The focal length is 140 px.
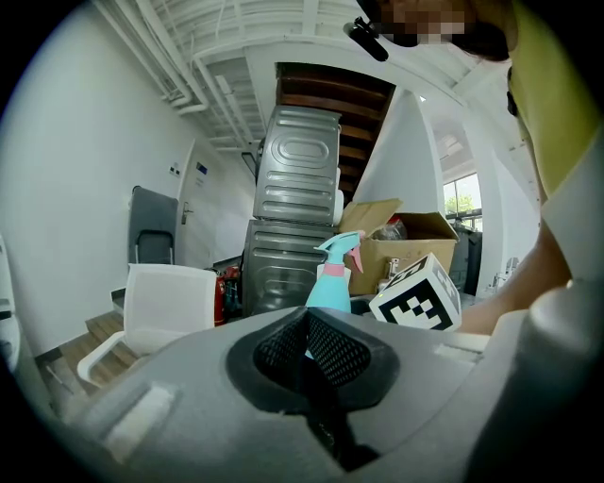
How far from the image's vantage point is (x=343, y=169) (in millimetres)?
1887

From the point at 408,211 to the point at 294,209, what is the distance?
1.078 metres

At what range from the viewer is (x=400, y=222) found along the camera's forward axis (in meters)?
0.798

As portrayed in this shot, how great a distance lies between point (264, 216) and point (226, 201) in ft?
8.900

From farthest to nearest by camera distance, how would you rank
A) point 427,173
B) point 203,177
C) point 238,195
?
1. point 238,195
2. point 203,177
3. point 427,173

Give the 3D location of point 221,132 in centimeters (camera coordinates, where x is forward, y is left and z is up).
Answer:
(192.4, 143.0, 185.8)

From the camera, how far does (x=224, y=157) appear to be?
248.1 cm

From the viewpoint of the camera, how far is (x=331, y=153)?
808 mm

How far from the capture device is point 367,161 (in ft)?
5.547

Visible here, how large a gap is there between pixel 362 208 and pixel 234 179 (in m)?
3.236

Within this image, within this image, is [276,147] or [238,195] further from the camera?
[238,195]

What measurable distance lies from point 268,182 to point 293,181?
0.466 feet

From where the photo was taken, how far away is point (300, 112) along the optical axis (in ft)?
2.566

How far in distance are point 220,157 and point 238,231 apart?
1928 mm

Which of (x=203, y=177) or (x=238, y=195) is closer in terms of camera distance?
(x=203, y=177)

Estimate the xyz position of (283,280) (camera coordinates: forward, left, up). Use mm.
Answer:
(797, 116, -238)

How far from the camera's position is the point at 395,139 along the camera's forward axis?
1.261 m

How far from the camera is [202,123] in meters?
1.573

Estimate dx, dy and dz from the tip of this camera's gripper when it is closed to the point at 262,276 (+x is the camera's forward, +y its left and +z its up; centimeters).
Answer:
(67.5, 24.3, -16.2)

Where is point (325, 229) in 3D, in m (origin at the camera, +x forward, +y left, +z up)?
(0.813, -0.123, 0.056)

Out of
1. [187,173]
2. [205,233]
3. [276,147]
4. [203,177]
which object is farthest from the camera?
[205,233]

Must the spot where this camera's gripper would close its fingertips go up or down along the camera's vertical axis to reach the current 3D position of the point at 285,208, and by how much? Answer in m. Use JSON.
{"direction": "up", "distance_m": 0.226}

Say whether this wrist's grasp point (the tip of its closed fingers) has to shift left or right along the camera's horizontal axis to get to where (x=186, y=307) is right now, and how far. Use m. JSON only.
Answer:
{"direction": "left", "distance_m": 0.529}

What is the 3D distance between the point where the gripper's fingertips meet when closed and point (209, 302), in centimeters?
63.5

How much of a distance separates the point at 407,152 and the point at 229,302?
214.9 cm

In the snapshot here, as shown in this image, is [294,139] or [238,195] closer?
[294,139]

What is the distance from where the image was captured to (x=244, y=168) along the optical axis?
3.188m
